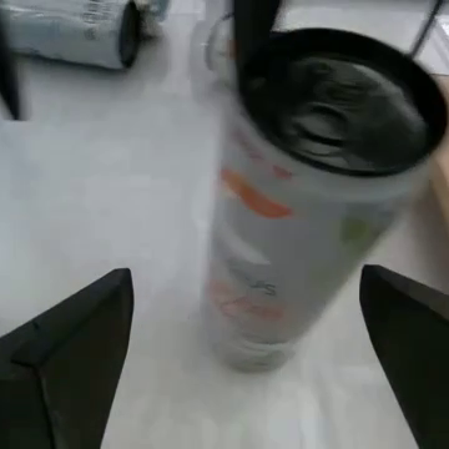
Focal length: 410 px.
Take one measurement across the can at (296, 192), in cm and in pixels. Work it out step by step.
True size: about 5.0 cm
Edge pixels: (225, 136), (369, 250)
Size in pixels = sqrt((369 - 225)^2 + (250 - 136)^2) = 184 px
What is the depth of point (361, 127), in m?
0.10
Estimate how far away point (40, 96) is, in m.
0.33
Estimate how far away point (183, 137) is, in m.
0.31
